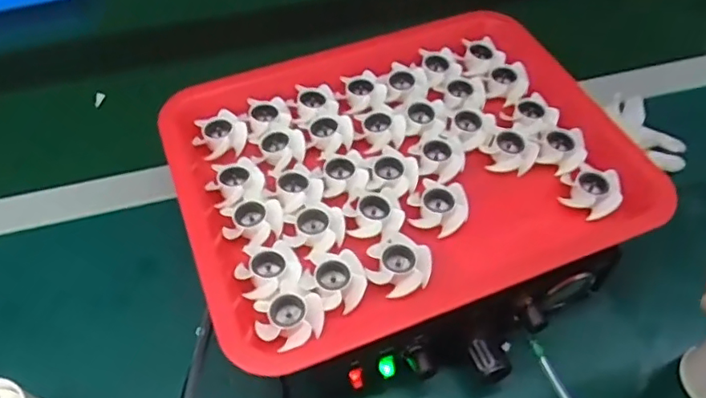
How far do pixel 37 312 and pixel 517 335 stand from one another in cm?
37.6

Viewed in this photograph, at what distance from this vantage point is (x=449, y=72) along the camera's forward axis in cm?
49.8

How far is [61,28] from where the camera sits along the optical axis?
732 millimetres

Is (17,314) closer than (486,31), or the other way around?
(17,314)

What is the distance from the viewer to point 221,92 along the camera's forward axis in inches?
18.96

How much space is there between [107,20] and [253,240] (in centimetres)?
47.9

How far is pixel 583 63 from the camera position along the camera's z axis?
45.67 inches

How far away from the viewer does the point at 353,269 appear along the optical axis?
38.5 centimetres

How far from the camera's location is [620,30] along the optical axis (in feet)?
3.44

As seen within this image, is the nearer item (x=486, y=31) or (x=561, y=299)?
(x=561, y=299)

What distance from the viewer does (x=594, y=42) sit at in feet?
3.55

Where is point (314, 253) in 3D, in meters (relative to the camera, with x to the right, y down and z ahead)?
(-0.027, 0.039, 0.400)

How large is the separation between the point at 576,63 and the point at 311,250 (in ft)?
3.10

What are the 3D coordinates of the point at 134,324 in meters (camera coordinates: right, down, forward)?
(-0.170, 0.098, 0.445)

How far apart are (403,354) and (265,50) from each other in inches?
19.09

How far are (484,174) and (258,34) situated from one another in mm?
409

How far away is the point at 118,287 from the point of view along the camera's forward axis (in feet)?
1.52

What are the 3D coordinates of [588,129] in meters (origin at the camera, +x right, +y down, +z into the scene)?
(0.185, -0.054, 0.448)

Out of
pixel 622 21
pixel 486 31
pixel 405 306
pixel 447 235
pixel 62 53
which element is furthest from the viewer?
pixel 622 21

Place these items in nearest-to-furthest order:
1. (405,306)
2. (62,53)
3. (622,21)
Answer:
(405,306)
(62,53)
(622,21)

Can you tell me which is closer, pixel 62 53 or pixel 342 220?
pixel 342 220

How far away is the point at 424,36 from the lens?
510 millimetres

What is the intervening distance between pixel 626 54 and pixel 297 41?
0.77m
